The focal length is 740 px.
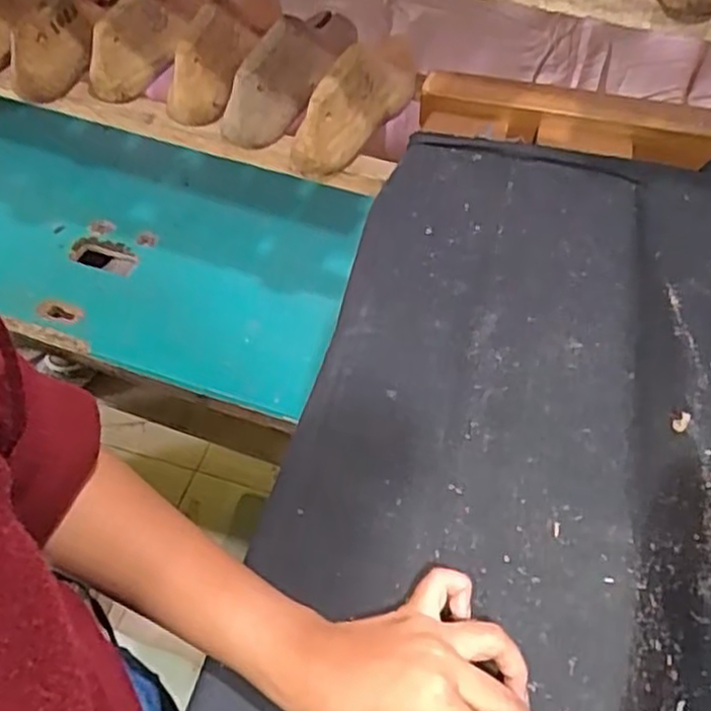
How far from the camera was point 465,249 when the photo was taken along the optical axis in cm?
60.4

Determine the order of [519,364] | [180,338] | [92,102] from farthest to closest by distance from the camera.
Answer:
[180,338]
[92,102]
[519,364]

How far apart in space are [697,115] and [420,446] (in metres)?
0.446

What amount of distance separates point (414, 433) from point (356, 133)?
36.1 centimetres

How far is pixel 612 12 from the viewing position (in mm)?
508

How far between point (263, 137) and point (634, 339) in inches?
15.77

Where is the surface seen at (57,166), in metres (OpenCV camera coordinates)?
(-0.447, -0.283, 1.105)

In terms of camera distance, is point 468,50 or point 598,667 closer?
point 598,667

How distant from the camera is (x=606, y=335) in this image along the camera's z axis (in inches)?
21.26

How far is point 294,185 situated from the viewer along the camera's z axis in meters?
1.057

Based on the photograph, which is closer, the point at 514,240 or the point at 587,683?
the point at 587,683

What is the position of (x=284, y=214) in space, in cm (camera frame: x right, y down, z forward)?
(-10.1, -20.0, 103.6)

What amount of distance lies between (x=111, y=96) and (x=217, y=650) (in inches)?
22.85

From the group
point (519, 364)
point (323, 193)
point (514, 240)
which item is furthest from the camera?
point (323, 193)

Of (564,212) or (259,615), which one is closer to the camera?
(259,615)

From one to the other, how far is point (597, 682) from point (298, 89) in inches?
23.69

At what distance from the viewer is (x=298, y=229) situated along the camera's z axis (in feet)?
3.342

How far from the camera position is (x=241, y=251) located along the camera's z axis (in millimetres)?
980

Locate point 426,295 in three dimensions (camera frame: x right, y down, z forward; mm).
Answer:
(55, -47, 569)

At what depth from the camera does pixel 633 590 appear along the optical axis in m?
0.433

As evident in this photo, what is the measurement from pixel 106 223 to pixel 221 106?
1.183ft

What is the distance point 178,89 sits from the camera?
71.7 cm

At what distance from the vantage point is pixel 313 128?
0.661 metres
